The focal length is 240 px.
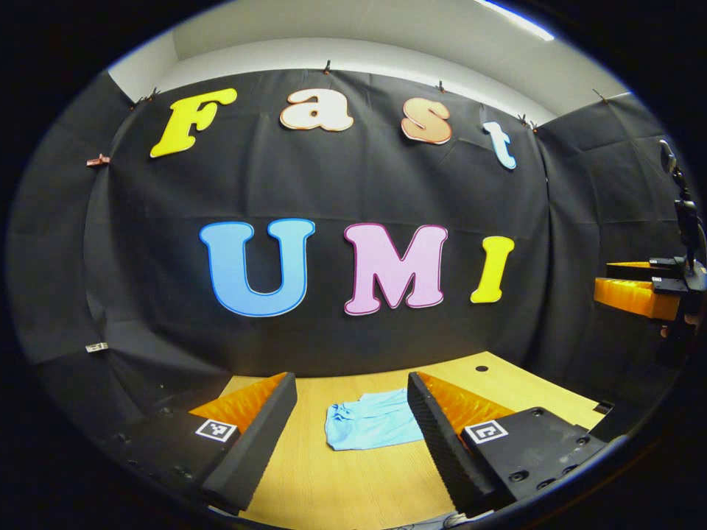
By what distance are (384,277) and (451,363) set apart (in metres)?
0.55

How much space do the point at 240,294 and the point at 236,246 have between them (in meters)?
0.16

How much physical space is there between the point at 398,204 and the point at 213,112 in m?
0.76

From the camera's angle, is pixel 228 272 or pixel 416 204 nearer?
pixel 228 272

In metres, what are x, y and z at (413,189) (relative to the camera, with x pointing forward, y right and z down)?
(0.716, 0.195, -0.281)

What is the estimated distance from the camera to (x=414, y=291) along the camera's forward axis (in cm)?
75.1

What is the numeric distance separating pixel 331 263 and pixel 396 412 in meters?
0.55

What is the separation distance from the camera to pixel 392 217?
0.71 metres

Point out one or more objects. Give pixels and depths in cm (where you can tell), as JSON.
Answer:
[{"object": "light blue shirt", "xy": [370, 420], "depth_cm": 52.4}, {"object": "wooden table", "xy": [341, 478]}]

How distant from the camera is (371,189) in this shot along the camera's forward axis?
2.253ft

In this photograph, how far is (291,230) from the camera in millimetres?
632

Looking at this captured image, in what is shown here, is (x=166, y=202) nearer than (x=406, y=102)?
Yes

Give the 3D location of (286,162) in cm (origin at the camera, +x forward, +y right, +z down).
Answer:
(62.0, -20.0, -34.7)

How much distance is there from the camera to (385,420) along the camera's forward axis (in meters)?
0.52

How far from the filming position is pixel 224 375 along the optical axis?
0.70 m

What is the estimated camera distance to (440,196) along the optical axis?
2.426 ft

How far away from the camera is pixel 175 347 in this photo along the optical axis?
607mm
